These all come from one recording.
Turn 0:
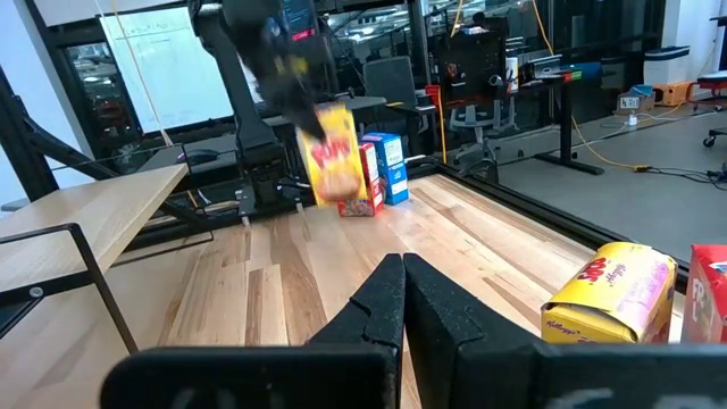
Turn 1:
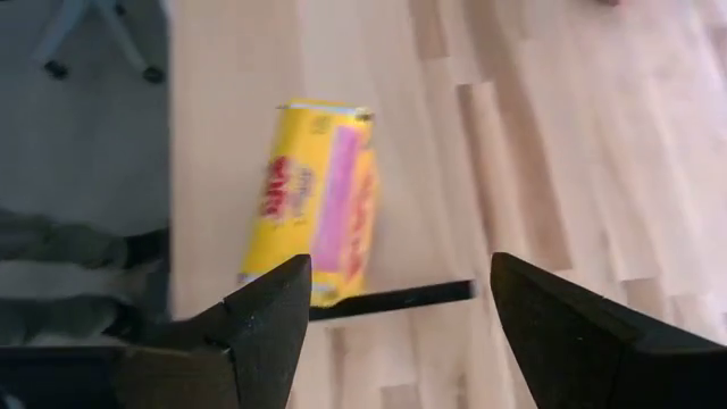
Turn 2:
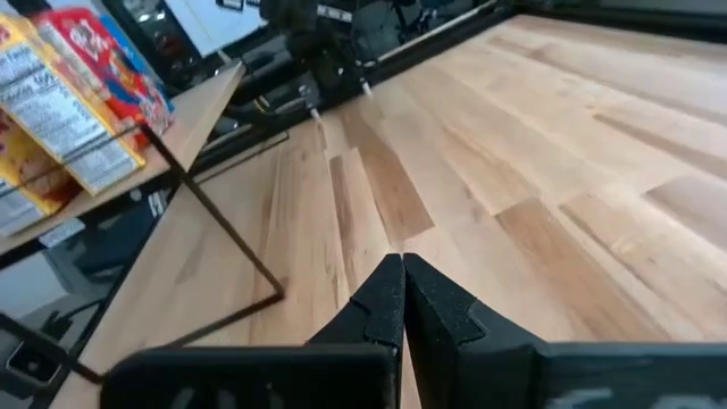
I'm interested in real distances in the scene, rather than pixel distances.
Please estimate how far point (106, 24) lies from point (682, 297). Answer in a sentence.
distance from point (106, 24) to point (682, 297) is roughly 0.52 m

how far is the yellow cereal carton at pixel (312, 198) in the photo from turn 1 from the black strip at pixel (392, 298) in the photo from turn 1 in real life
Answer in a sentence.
distance from the black strip at pixel (392, 298) in the photo from turn 1 to the yellow cereal carton at pixel (312, 198) in the photo from turn 1 is roughly 0.11 m

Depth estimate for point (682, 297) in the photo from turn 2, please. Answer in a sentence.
The estimated depth of point (682, 297) in the photo from turn 2 from the camera is 0.20 m.

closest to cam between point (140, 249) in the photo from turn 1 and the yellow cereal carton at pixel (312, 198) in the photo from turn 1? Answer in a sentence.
Of the yellow cereal carton at pixel (312, 198) in the photo from turn 1 and point (140, 249) in the photo from turn 1, the one nearer the lens is the yellow cereal carton at pixel (312, 198) in the photo from turn 1.

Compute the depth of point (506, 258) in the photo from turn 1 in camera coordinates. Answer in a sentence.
In camera coordinates, point (506, 258) in the photo from turn 1 has a depth of 0.10 m.

